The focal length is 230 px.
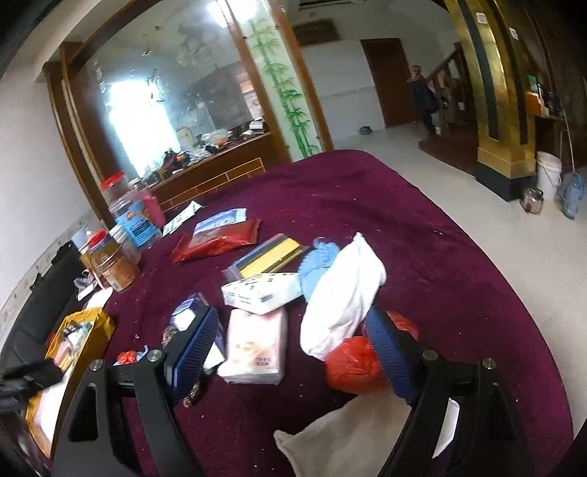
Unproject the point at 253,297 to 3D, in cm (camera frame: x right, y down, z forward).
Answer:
(-3.2, 4.2, 18.0)

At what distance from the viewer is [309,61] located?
311.2 cm

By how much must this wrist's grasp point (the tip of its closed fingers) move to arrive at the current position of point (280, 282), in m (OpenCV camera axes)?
(-0.012, -0.004, 0.067)

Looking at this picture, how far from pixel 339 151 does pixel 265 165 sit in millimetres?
668

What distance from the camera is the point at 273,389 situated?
158 mm

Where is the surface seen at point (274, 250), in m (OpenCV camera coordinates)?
(-0.024, 0.005, 0.293)

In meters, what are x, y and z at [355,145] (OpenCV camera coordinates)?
(1.041, -1.669, 3.379)

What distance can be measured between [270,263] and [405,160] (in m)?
2.692

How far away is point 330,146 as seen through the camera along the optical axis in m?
1.167

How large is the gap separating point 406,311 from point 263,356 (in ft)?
0.418

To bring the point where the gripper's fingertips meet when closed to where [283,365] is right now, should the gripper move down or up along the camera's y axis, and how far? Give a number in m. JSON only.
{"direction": "down", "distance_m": 0.060}

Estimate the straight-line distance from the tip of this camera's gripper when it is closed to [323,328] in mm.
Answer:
44

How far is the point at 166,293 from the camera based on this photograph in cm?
32.6

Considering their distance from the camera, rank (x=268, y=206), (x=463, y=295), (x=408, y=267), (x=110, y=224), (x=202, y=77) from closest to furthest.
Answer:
1. (x=463, y=295)
2. (x=408, y=267)
3. (x=268, y=206)
4. (x=202, y=77)
5. (x=110, y=224)

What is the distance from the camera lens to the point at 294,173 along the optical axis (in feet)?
1.866

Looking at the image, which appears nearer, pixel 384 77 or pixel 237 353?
pixel 237 353

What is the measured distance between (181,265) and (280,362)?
0.309m

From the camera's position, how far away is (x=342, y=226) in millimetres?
314

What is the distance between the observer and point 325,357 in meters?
0.156

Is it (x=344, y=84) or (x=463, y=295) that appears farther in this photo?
(x=344, y=84)

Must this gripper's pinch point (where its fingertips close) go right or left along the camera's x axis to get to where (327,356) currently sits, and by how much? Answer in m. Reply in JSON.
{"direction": "right", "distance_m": 0.025}

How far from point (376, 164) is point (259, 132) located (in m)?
0.842

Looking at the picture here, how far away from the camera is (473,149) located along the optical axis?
169.5 centimetres

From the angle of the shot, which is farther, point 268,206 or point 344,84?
point 344,84

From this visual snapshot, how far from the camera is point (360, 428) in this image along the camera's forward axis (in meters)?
0.103

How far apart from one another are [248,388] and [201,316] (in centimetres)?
11.3

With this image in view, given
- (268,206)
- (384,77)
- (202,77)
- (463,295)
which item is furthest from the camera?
(384,77)
